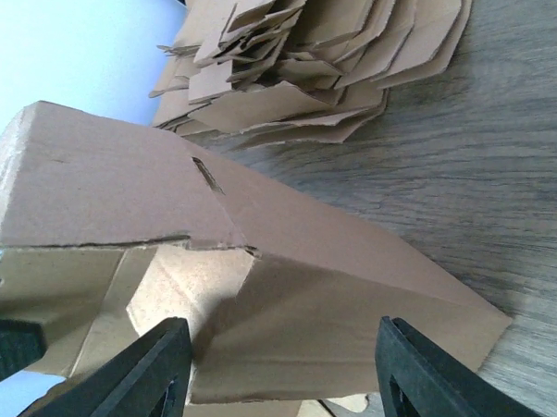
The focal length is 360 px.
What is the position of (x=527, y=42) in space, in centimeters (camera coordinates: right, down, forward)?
(16.3, -10.8, 23.4)

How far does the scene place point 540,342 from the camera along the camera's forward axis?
7.41 inches

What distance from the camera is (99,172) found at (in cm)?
9.7

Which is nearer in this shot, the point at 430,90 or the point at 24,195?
the point at 24,195

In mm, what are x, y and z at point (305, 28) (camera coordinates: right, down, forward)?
(29, -192, 383)

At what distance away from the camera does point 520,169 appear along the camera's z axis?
8.54 inches

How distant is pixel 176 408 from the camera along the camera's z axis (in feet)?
0.289

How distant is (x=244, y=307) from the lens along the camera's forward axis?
9.6 cm

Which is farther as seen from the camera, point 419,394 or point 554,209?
point 554,209

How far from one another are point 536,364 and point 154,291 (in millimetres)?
195

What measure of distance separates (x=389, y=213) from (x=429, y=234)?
3.7 centimetres

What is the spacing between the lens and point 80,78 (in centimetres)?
65.7

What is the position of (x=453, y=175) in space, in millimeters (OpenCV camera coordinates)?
(121, -23, 248)

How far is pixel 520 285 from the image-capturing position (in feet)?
0.661

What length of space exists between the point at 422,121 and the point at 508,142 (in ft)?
0.217

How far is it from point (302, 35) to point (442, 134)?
202 millimetres

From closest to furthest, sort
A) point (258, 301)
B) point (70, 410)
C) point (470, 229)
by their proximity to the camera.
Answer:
point (70, 410) < point (258, 301) < point (470, 229)

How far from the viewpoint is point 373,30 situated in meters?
0.299

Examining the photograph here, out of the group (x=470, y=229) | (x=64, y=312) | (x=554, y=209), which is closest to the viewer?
(x=64, y=312)

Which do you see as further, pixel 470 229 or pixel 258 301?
pixel 470 229

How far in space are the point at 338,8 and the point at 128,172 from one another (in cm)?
32.8

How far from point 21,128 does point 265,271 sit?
8.5 centimetres

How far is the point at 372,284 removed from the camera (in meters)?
0.124
